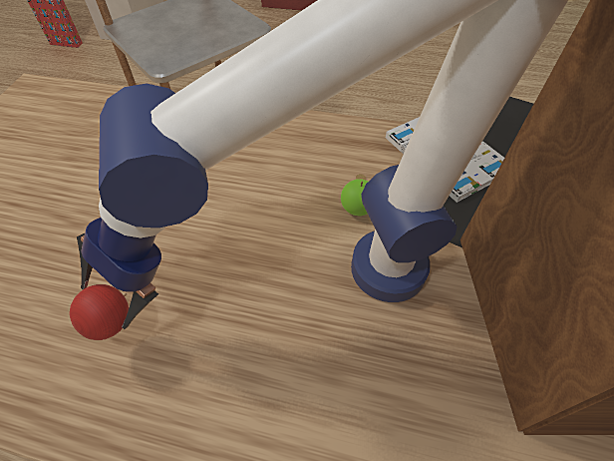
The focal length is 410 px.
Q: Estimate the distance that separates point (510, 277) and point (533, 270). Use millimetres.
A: 50 millimeters
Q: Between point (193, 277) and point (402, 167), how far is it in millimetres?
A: 349 millimeters
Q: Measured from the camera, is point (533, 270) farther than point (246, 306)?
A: nope
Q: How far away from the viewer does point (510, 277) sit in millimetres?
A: 509 millimeters
